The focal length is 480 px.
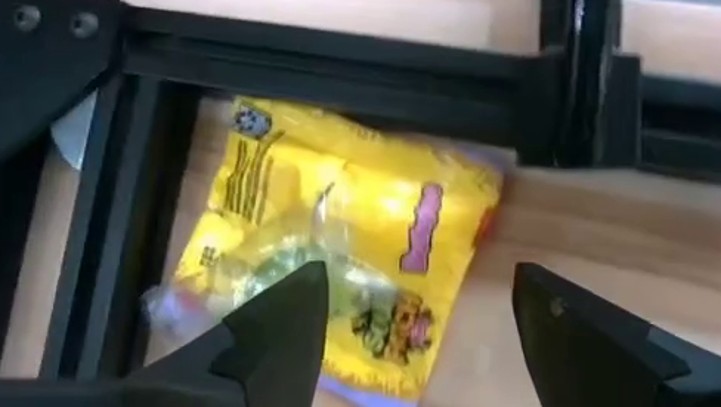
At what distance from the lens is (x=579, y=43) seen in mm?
95

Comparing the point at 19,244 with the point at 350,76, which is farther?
the point at 19,244

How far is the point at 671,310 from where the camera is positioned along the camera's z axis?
0.380ft

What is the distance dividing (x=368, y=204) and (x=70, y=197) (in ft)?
0.333

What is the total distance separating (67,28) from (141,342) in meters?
0.097

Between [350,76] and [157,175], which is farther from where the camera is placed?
[157,175]

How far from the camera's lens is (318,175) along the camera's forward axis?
131mm

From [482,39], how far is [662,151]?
0.173 ft

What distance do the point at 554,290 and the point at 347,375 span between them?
6.9cm

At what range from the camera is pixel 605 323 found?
0.073m

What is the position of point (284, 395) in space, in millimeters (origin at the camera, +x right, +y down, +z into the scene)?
(-11, 29, 73)

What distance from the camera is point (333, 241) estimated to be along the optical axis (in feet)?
0.427

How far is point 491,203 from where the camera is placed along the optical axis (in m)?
0.121

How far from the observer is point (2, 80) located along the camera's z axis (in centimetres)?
14.8

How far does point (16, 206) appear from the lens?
0.527ft

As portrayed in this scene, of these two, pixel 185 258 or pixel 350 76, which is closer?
pixel 350 76

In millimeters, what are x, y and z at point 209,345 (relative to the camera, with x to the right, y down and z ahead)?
(-21, 20, 68)
